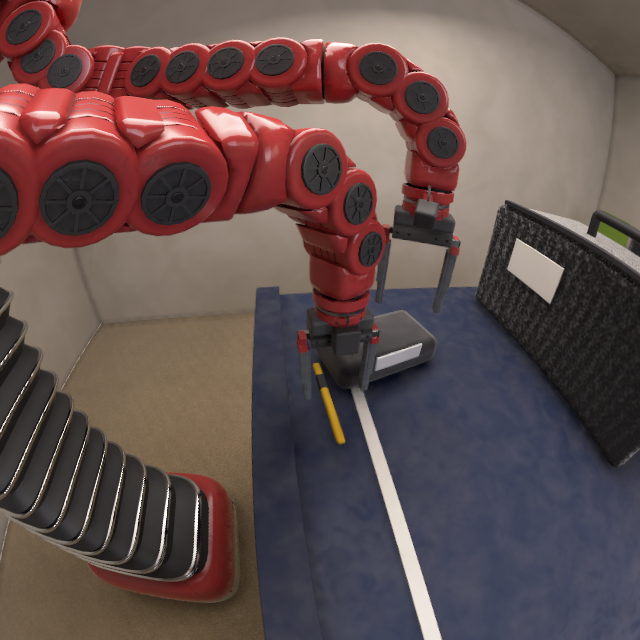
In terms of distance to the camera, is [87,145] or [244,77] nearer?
[87,145]

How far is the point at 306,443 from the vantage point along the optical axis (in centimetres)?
41.4

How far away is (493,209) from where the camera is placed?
1803 mm

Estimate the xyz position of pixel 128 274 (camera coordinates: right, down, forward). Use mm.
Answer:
(-1301, -309, 1680)

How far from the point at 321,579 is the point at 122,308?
85.36 inches

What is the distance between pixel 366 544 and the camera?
28.6 centimetres

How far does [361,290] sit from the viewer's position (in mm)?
329

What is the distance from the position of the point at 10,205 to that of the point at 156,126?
8.5cm

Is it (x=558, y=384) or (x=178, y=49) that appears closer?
(x=178, y=49)

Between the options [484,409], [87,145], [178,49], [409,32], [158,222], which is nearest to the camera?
[87,145]

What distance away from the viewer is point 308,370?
406mm

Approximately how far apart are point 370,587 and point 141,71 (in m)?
0.685

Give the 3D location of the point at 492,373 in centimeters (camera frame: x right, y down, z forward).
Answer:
(36.3, 11.3, 53.6)

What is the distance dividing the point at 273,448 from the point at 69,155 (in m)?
0.392

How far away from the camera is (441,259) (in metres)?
1.996

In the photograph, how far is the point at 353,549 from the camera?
11.06 inches

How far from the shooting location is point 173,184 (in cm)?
13.7

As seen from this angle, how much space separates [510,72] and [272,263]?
219.3 centimetres

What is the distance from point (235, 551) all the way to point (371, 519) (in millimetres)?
729

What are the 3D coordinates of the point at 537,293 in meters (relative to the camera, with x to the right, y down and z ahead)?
(0.480, -0.059, 0.521)

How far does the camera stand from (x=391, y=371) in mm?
515

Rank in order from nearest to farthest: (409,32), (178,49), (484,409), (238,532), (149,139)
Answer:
(149,139) < (178,49) < (484,409) < (238,532) < (409,32)

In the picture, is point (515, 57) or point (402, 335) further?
point (515, 57)
